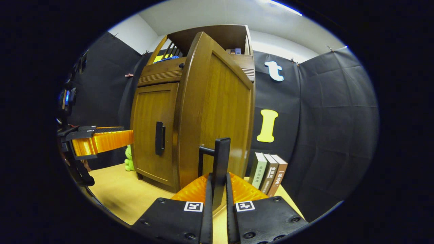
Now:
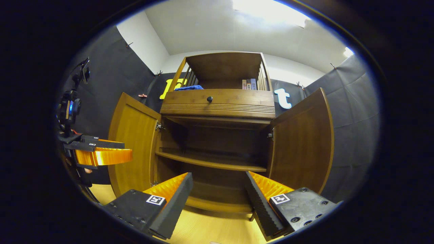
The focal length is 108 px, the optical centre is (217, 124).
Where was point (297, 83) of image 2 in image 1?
[291, 59]
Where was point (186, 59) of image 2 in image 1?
[168, 36]
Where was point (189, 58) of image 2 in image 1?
[171, 34]
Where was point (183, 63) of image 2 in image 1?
[164, 39]
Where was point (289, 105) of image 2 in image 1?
[281, 77]
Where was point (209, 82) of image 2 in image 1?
hidden
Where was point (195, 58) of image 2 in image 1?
[178, 34]
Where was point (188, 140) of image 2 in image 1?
hidden
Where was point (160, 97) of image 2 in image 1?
hidden
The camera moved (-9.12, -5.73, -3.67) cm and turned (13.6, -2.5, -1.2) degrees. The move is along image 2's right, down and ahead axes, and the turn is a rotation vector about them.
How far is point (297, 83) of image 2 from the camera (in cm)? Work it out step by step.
In image 1: (291, 59)
Lens distortion: too large to triangulate
Estimated depth ≈ 106.8 cm
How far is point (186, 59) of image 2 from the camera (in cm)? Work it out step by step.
In image 1: (168, 36)
Lens distortion: too large to triangulate
Estimated depth ≈ 75.4 cm
